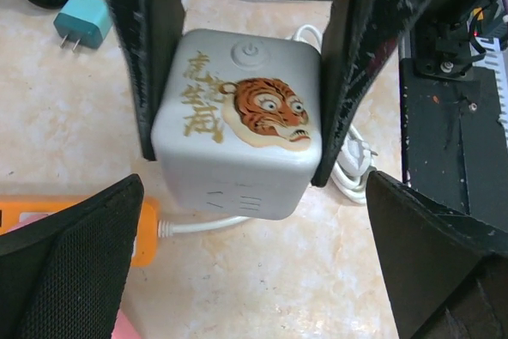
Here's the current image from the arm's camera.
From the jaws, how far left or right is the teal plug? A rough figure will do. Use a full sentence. Compared with the fingertips, the teal plug sits off to the side by 17 centimeters to the left.
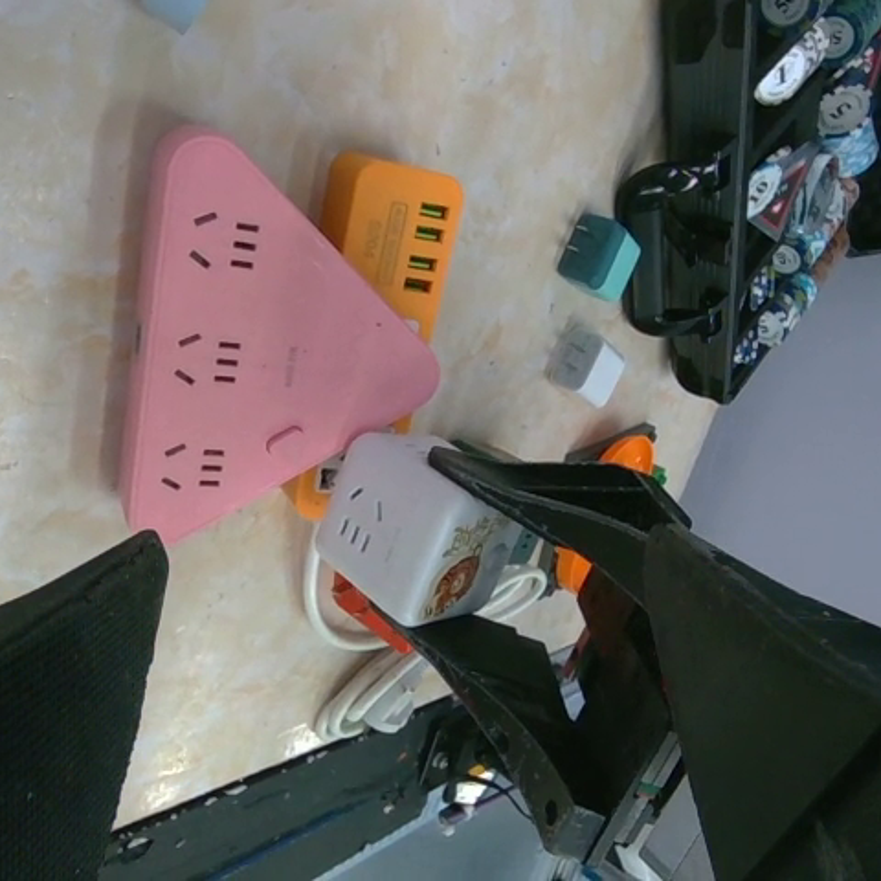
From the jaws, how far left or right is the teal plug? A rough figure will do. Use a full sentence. Compared with the fingertips, the teal plug sits off to the side by 11 centimeters to the right.
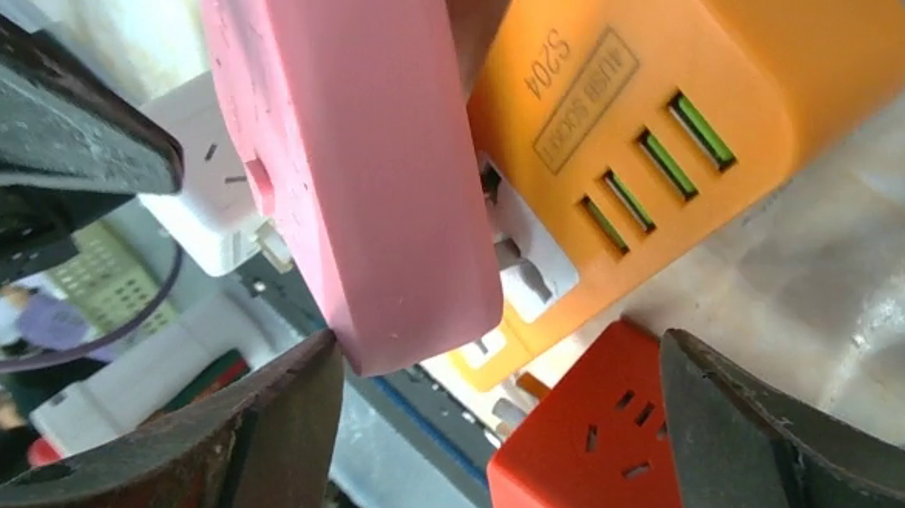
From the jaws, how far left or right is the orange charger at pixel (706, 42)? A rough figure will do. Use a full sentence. Compared with the fingertips, the orange charger at pixel (706, 42) sits off to the side by 3 centimeters to the right.
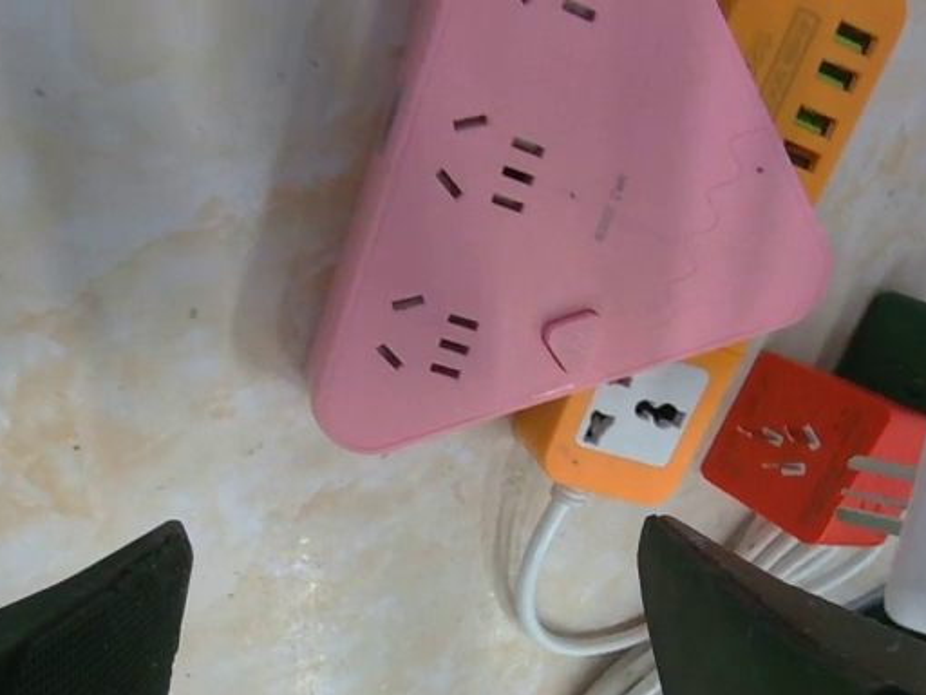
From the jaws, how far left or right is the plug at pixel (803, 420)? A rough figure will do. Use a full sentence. Compared with the fingertips, the plug at pixel (803, 420) sits off to the side by 15 centimeters to the right.
